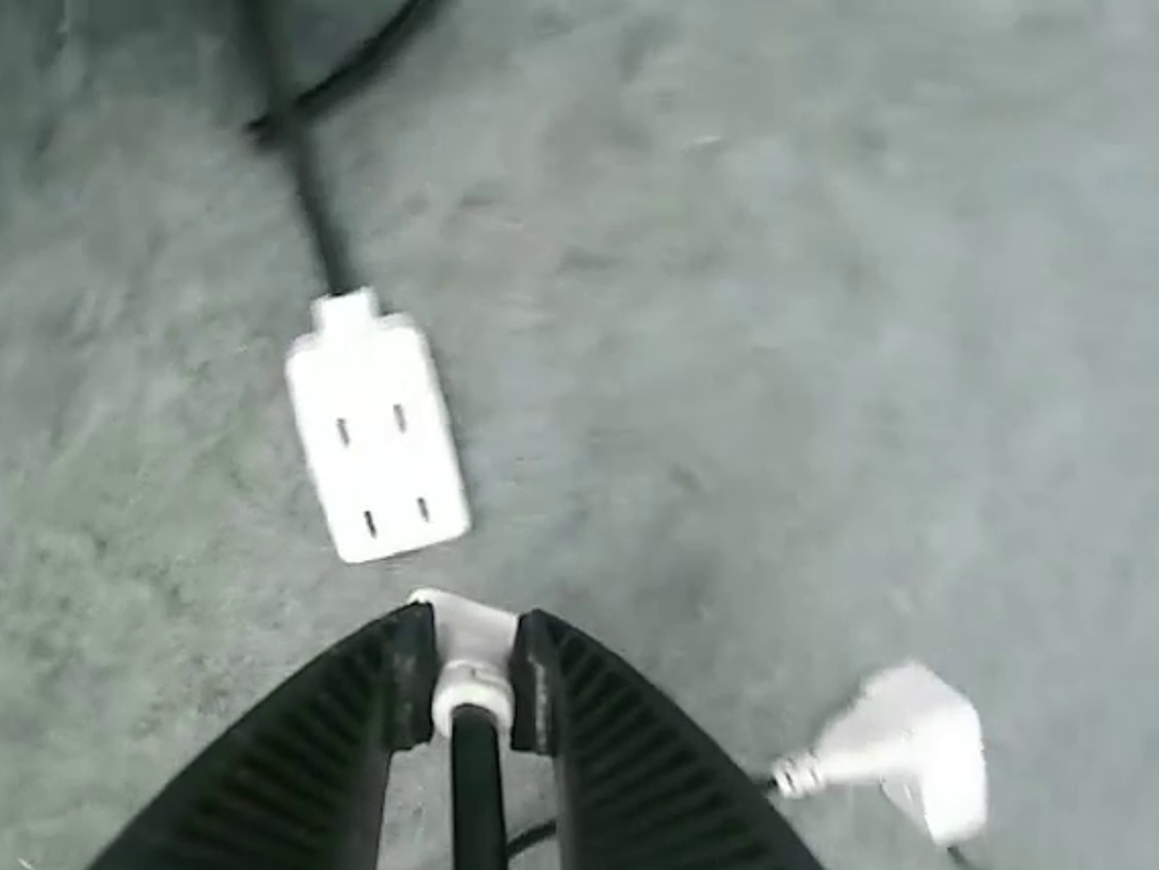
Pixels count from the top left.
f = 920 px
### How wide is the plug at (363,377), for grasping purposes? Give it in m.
0.030

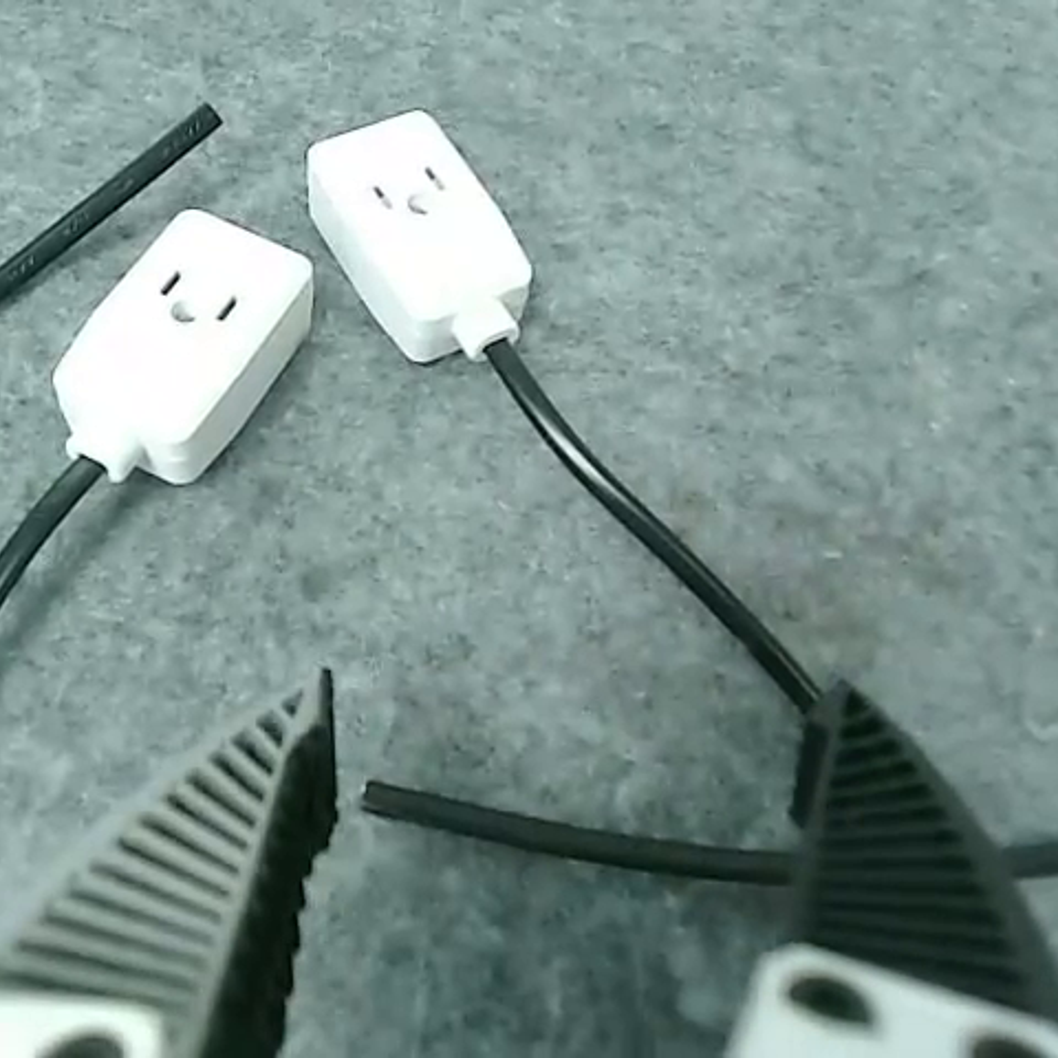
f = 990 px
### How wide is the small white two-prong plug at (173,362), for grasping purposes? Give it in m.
0.032

